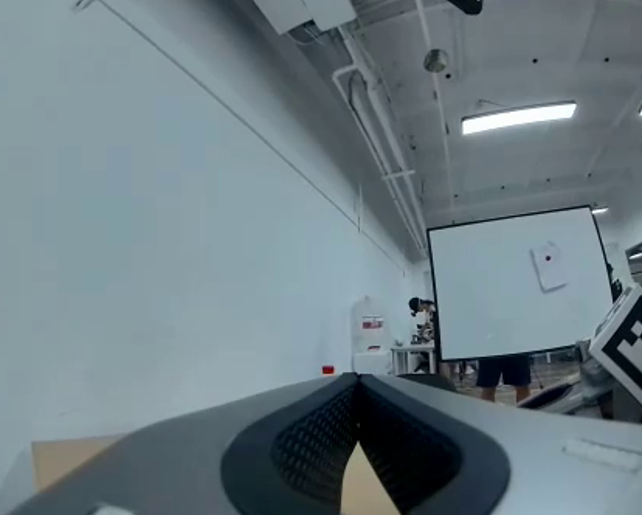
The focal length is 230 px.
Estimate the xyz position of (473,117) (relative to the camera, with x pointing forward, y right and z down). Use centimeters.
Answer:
(156.6, 125.1, -122.2)

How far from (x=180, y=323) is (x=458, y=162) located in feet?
12.468

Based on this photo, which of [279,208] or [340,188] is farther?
[340,188]

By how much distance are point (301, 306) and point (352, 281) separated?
76.8cm

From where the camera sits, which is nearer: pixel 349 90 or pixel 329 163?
pixel 349 90

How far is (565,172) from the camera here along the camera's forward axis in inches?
105.33

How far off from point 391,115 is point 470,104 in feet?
3.651

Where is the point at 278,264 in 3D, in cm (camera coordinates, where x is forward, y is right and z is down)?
(124.7, -22.7, 3.6)

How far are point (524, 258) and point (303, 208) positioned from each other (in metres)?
1.455

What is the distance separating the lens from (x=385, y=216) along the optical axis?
3.289 metres

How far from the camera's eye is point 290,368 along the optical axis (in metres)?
1.197

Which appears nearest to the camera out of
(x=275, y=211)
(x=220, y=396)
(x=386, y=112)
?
(x=220, y=396)

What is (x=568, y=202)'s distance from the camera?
10.646 ft

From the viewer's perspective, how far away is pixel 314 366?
137.0cm

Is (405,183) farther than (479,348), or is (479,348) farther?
(405,183)

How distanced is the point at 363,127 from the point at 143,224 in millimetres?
1718

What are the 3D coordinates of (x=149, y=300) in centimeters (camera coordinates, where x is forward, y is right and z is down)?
(67.6, -55.1, 13.0)

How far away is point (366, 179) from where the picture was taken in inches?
109.53

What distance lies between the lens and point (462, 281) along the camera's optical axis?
1267mm

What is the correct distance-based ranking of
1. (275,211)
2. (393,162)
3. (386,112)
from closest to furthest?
1. (275,211)
2. (386,112)
3. (393,162)

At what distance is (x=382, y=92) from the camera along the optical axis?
1737 millimetres

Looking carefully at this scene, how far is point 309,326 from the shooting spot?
140.8 cm

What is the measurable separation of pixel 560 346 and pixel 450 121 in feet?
8.830
